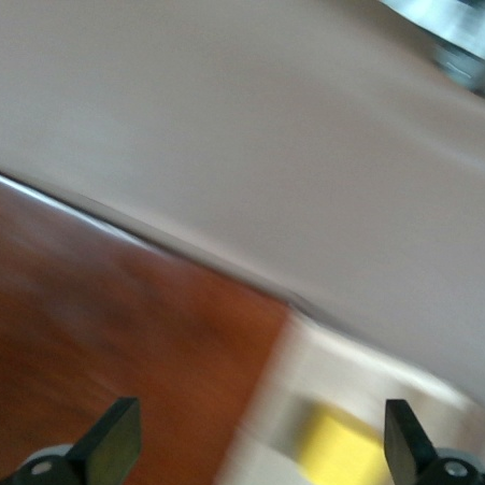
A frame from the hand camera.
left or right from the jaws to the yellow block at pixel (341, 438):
right
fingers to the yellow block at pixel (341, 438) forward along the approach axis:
26.7 centimetres
